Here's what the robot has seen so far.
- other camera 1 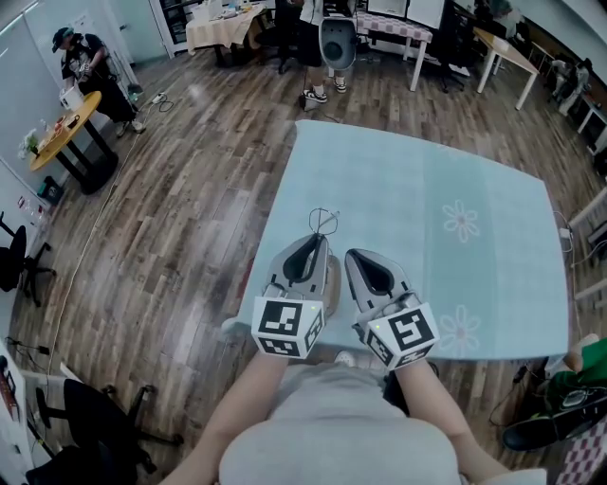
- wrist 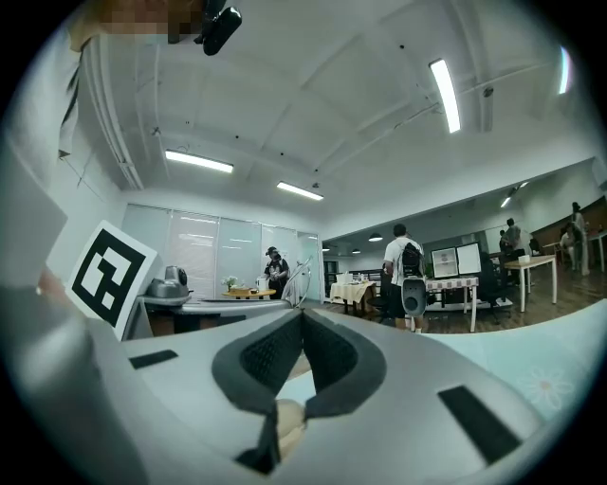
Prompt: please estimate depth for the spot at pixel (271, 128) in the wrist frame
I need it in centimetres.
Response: 237 centimetres

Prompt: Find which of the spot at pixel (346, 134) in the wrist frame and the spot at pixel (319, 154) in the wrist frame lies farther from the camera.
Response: the spot at pixel (319, 154) in the wrist frame

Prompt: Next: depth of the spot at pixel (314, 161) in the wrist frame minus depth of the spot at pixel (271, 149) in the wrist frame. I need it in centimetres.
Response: 47 centimetres

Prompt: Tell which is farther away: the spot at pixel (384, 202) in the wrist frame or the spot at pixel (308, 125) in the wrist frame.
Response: the spot at pixel (384, 202) in the wrist frame

